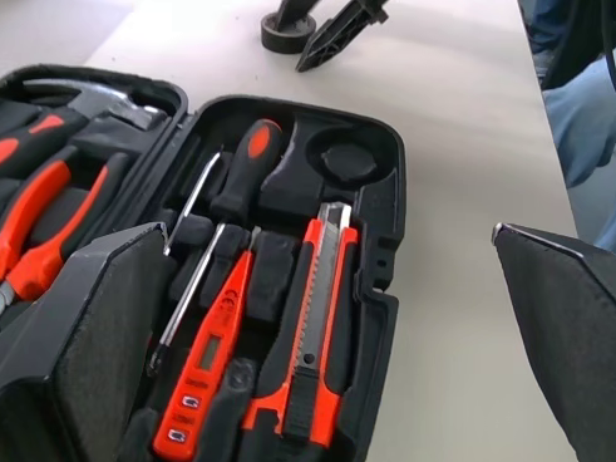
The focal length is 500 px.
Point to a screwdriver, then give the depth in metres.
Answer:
(245, 168), 0.294 metres

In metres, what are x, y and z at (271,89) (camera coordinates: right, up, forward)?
(-0.030, 0.115, 0.400)

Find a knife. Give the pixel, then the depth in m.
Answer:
(310, 339), 0.228 m

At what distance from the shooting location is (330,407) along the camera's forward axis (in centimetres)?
20.9

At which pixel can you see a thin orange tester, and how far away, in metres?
(205, 353), 0.221 metres

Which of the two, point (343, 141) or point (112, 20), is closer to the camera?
point (343, 141)

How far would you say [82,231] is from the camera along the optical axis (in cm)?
25.3

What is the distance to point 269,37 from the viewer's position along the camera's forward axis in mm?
438

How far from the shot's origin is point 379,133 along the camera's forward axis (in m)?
0.327

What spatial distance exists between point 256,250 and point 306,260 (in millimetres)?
27

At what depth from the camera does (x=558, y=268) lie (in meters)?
0.080

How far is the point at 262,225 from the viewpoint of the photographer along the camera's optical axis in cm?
28.8

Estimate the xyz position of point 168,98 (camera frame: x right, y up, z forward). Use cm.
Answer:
(-9.9, 9.4, 34.5)

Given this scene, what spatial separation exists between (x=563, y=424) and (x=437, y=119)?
13.02 inches

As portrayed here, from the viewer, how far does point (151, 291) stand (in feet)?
0.312

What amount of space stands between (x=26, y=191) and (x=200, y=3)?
0.323 metres

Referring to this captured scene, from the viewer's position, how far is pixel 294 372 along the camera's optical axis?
21.7cm

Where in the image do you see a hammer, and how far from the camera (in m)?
[79,102], 0.331 m

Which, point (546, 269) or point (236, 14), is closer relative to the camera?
point (546, 269)

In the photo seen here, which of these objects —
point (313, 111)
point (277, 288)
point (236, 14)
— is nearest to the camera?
point (277, 288)

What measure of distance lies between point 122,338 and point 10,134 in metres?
0.278
